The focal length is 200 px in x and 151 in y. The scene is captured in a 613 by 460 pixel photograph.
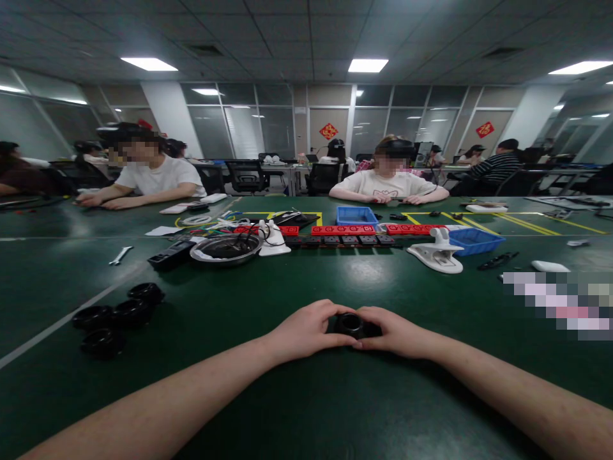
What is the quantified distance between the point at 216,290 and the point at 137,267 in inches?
9.56

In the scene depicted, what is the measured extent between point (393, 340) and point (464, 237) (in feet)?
1.75

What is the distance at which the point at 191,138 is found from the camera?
16.389 ft

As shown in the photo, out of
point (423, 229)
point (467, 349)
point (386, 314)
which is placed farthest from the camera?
point (423, 229)

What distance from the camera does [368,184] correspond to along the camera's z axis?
1.21m

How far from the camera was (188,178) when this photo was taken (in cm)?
126.1

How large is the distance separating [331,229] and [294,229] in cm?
11.4

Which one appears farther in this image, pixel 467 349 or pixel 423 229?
pixel 423 229

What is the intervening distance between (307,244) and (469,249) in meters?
0.43

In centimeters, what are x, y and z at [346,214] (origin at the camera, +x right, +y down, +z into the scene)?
(16.3, -8.0, 78.8)

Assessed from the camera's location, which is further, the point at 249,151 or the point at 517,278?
the point at 249,151

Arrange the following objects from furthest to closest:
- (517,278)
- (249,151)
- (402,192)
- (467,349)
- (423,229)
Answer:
(249,151)
(402,192)
(423,229)
(517,278)
(467,349)

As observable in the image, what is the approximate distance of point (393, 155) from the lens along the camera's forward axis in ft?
3.54

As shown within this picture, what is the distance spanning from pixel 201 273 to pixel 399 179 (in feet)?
4.03

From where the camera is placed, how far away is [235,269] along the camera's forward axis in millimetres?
491

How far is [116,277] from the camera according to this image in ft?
1.54

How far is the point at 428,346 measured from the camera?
0.23 meters

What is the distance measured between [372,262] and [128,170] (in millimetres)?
1526

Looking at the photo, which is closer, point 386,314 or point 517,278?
point 386,314

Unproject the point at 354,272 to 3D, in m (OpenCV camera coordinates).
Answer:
(0.115, 0.132, 0.459)

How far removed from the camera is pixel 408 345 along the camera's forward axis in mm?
236

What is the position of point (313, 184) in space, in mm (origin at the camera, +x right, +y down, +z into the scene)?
(90, -736, 2426)

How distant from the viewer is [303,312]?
0.888ft
